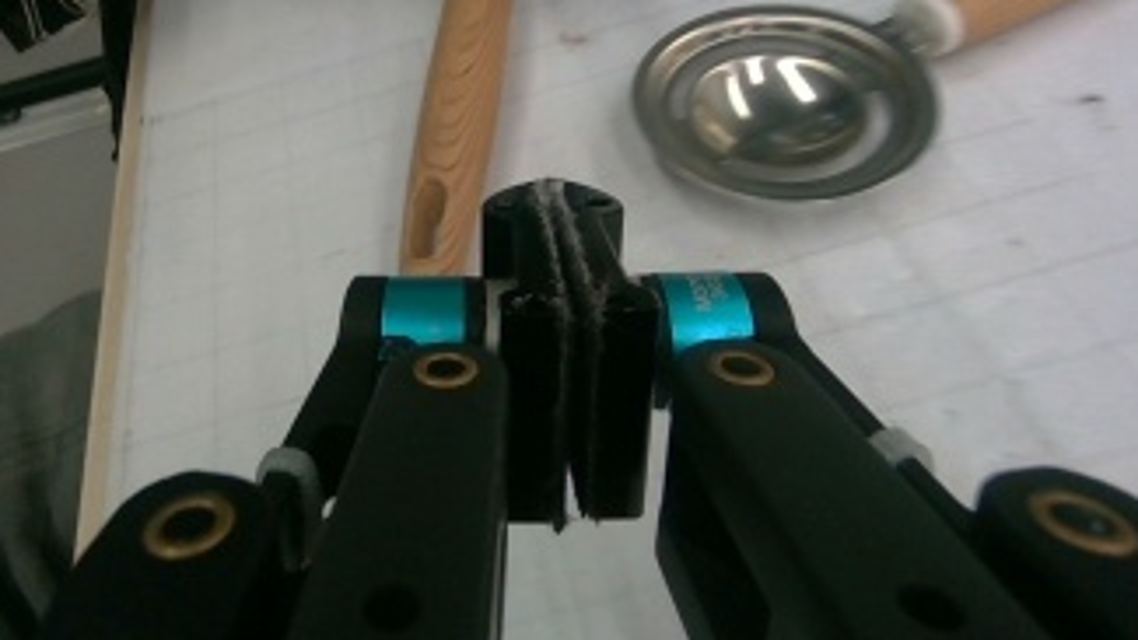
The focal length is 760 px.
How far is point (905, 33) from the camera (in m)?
0.203
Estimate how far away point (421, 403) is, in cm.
6.2
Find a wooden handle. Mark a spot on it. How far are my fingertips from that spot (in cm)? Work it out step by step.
Where the fingertips would meet: at (526, 263), depth ~ 11.2 cm
Wooden handle: at (453, 134), depth ~ 19.9 cm
Ahead = object depth - fingertip depth = 19.9 - 11.2 = 8.7 cm
Right of the fingertips ~ -1.2 cm
Down from the fingertips ~ -2.8 cm
Straight-line distance = sqrt(ahead**2 + right**2 + down**2) = sqrt(8.7**2 + (-1.2)**2 + (-2.8)**2) = 9.2 cm
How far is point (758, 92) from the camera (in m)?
0.199
